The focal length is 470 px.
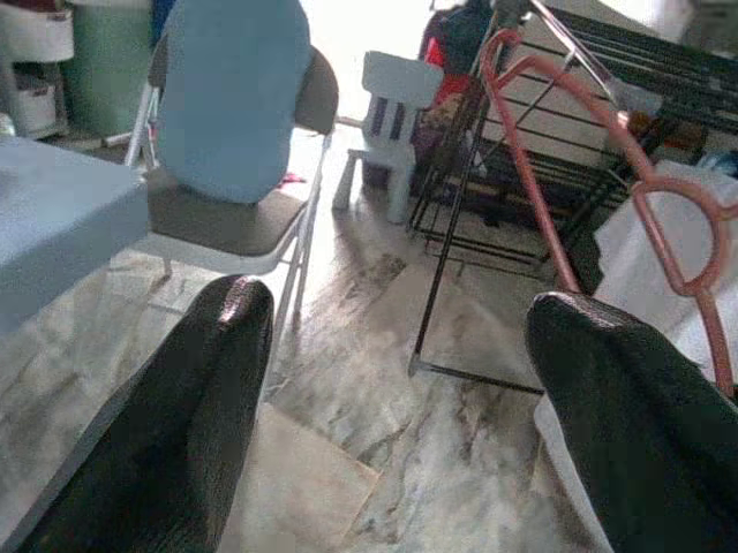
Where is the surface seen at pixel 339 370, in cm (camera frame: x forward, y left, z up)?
(115.0, 8.2, -22.9)

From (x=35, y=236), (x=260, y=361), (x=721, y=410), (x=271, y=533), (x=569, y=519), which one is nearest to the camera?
(x=721, y=410)

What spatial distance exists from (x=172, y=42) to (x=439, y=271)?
0.738 metres

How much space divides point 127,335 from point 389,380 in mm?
618

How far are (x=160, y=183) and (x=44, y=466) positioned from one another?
54.2 centimetres

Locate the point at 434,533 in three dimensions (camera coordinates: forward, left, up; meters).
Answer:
(0.875, -0.113, -0.480)

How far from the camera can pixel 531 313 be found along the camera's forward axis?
103 mm

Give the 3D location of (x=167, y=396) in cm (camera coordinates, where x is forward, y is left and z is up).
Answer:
(6.1, 2.7, -1.6)

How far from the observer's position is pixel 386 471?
3.140 feet

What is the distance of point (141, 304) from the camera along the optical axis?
1.158m

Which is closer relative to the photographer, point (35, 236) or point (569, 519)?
point (35, 236)

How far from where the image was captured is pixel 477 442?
1.076 m

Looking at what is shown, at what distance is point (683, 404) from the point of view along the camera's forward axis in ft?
0.204

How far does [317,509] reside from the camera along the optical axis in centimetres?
85.8

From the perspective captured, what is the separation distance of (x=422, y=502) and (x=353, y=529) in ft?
0.498

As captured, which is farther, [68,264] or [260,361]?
[68,264]

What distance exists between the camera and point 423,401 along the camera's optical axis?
1138 mm

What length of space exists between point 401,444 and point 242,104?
2.515 ft

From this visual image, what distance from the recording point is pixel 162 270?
1286 millimetres

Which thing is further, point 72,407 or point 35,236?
point 72,407

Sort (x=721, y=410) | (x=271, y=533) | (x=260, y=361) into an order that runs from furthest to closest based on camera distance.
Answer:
(x=271, y=533) > (x=260, y=361) > (x=721, y=410)

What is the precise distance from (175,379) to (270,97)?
919 millimetres

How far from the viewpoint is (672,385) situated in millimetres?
65
